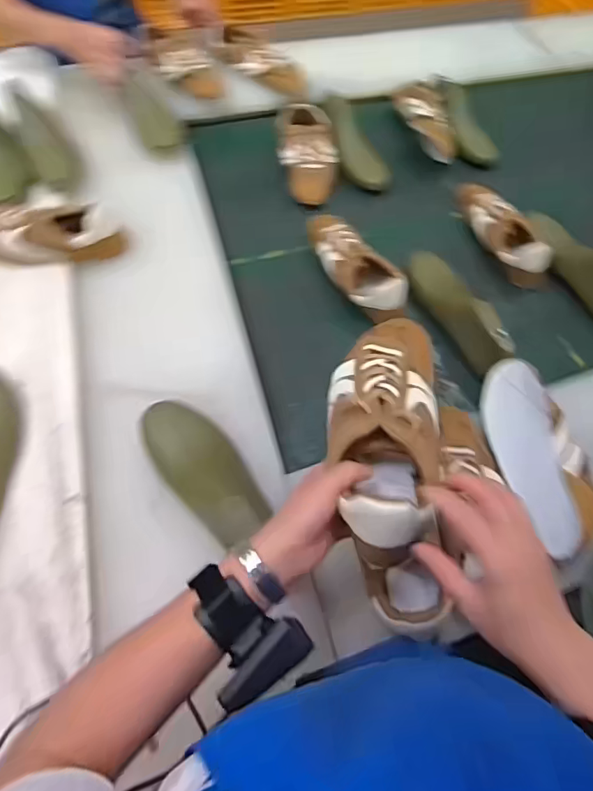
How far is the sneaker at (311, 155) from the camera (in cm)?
100.7
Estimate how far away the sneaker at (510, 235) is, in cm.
93.2
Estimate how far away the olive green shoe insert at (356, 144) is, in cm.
102.9
